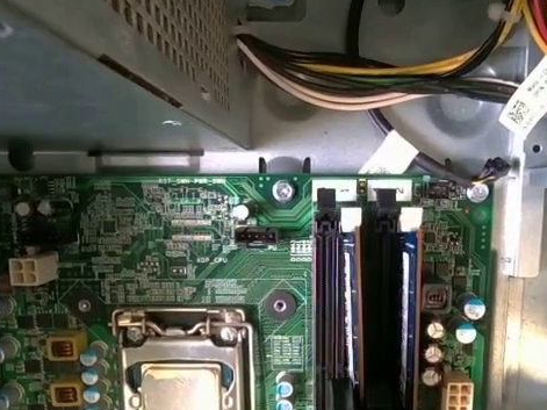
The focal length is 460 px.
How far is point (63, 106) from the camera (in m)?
0.08
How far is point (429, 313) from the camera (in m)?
0.17
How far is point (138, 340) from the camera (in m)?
0.17
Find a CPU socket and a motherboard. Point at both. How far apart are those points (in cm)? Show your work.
CPU socket: pixel (186, 357), depth ~ 17.3 cm
Motherboard: pixel (137, 319), depth ~ 17.2 cm
Offset across the image ~ 2.3 cm
Depth offset = 17.3 - 17.2 = 0.1 cm
Distance = sqrt(offset across the image**2 + depth offset**2) = sqrt(2.3**2 + 0.1**2) = 2.3 cm
